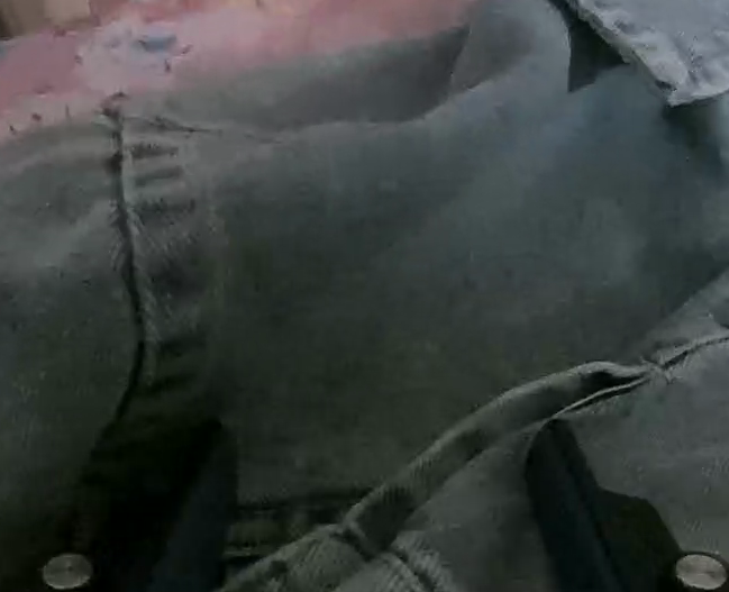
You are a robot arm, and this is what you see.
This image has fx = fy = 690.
Q: What's the distance from my viewpoint to the spot at column 474, row 426 (centimetres)?
A: Approximately 11.6 centimeters
Q: Depth of the spot at column 679, row 443 from the viewer (centimetres)?
A: Approximately 11.8 centimeters
Q: Going by depth from the camera, is the spot at column 408, row 203 the nearer one relative to the spot at column 716, row 37? Return a boolean.
A: True
